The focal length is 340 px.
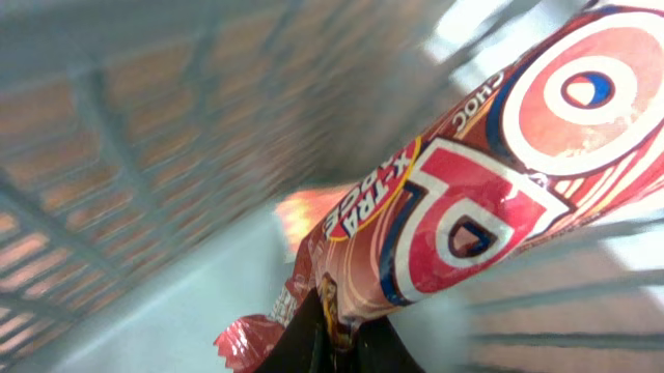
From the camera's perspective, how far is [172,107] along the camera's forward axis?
12.9 centimetres

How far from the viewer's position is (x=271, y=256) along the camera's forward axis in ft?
0.97

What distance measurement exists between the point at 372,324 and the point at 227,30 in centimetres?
10.6

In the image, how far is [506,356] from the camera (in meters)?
0.28

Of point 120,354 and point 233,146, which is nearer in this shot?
point 233,146

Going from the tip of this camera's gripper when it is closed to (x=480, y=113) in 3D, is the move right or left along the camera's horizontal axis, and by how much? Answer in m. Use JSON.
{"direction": "right", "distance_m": 0.029}

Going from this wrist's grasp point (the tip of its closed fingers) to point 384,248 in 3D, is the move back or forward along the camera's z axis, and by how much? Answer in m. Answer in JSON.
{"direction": "back", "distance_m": 0.028}

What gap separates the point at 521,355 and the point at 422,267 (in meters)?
0.27

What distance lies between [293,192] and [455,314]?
0.20 m

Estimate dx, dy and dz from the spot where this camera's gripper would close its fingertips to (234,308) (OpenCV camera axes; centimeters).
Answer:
(-7.9, 6.4, 17.5)

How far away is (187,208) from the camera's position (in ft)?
0.68

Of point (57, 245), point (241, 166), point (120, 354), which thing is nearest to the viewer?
point (57, 245)

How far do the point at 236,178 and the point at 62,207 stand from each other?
100 millimetres

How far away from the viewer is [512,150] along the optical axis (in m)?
0.06

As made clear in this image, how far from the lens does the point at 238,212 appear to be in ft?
0.91

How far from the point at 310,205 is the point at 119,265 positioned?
0.481 ft

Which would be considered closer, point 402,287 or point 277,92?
point 402,287

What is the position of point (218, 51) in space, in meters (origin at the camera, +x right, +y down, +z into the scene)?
(-0.042, -0.050, 0.122)

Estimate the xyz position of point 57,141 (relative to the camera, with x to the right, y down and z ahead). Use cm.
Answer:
(-8.7, -1.4, 10.5)

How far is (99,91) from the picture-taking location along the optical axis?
101 mm

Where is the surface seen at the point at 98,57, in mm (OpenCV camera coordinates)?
(-66, -36, 93)

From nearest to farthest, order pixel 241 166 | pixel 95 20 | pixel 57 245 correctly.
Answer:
pixel 95 20 < pixel 57 245 < pixel 241 166

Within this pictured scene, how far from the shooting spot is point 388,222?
69 millimetres

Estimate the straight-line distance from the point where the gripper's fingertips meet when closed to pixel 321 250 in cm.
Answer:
2.1

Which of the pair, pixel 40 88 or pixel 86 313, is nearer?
pixel 40 88

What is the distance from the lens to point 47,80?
3.46 inches

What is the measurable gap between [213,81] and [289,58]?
4.0 centimetres
